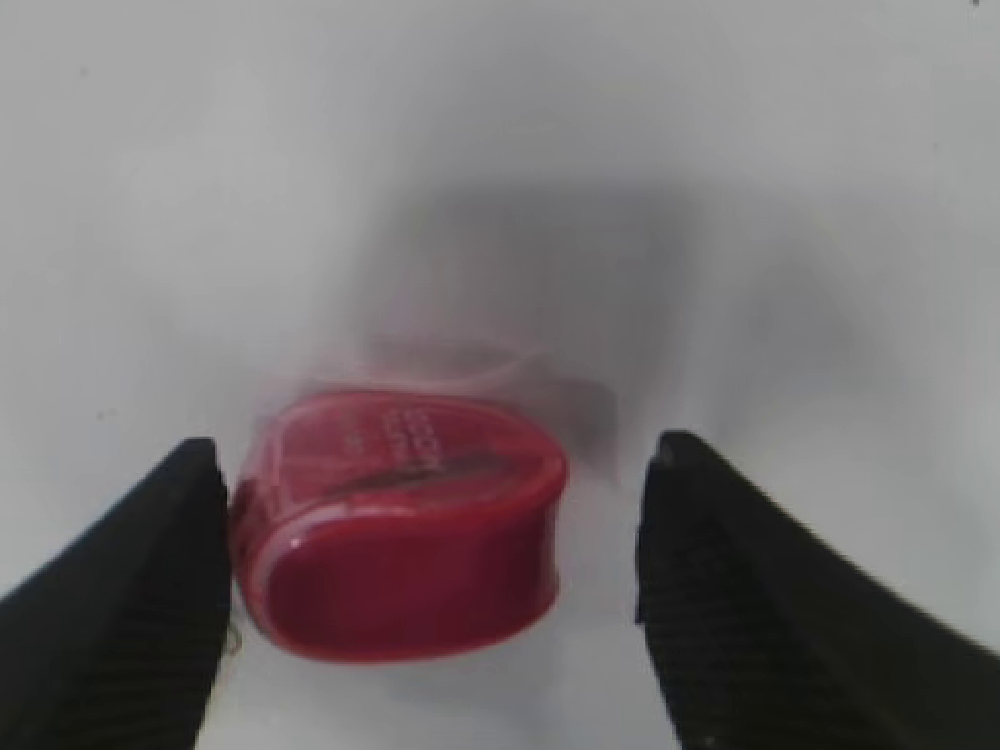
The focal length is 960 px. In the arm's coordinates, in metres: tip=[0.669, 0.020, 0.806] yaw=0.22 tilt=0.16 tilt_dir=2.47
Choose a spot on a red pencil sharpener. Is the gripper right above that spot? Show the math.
Red pencil sharpener: pixel (399, 522)
Going straight down, the gripper lands at: (428, 462)
Gap right in the image ≈ -0.002 m
Gap up in the image ≈ 0.002 m
Image right, in the arm's axes = (cos(yaw), sin(yaw)) = (cos(0.22), sin(0.22)) = (0.976, 0.218)
Image up, in the arm's axes = (-sin(yaw), cos(yaw)) = (-0.218, 0.976)
Move = gap right × image right + gap up × image up = -0.002 × (0.976, 0.218) + 0.002 × (-0.218, 0.976) = (-0.002, 0.002) m
New position = tip + move = (0.669, 0.020) + (-0.002, 0.002) = (0.667, 0.022) m
Distance to move = √((-0.002)² + 0.002²) = 0.003 m
Lined up (within 0.02 m)? 0.003 < 0.02, so yes
